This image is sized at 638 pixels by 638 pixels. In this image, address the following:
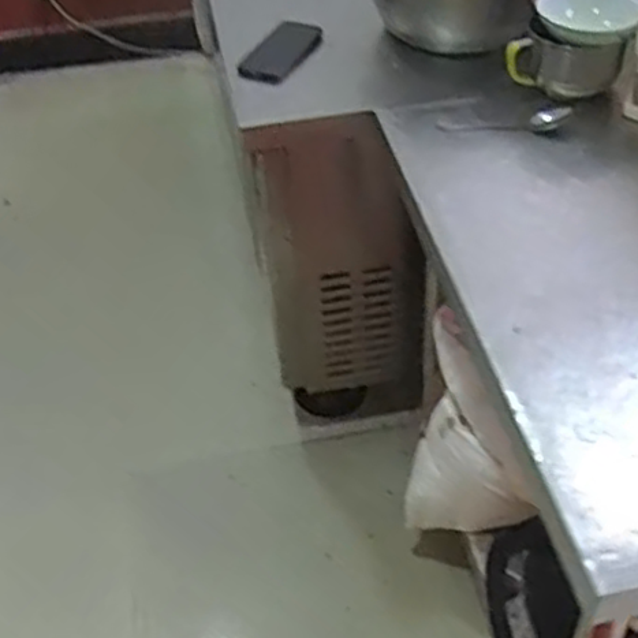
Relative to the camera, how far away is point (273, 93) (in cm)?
131.9

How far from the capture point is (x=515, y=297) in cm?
93.5

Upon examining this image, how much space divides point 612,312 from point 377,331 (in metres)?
0.717

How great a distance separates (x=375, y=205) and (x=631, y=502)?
796mm

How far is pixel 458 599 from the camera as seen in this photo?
1588 millimetres

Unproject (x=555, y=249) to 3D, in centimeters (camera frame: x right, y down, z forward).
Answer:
(27.7, -8.2, 100.7)

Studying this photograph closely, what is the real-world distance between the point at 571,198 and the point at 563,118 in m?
0.140

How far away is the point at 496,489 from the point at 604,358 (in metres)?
0.492

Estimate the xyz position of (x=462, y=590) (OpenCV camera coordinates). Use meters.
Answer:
(0.262, 0.495, 1.588)

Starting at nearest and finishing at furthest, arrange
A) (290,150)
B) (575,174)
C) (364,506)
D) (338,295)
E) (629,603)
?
(629,603) < (575,174) < (290,150) < (338,295) < (364,506)

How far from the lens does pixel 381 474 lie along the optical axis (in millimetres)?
1719

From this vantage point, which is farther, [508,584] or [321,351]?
[321,351]

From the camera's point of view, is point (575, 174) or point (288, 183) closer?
point (575, 174)

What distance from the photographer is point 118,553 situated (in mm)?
1783

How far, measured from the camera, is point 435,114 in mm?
1254

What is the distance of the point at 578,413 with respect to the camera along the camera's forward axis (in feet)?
2.688

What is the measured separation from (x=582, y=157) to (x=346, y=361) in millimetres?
631

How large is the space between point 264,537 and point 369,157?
834mm

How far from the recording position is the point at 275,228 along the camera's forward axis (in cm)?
147.4

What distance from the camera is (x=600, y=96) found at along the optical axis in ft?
4.126

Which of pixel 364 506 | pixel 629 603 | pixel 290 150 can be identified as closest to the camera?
pixel 629 603

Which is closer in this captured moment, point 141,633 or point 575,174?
point 575,174

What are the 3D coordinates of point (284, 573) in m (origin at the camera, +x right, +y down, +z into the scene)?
(-0.067, 0.502, 1.738)
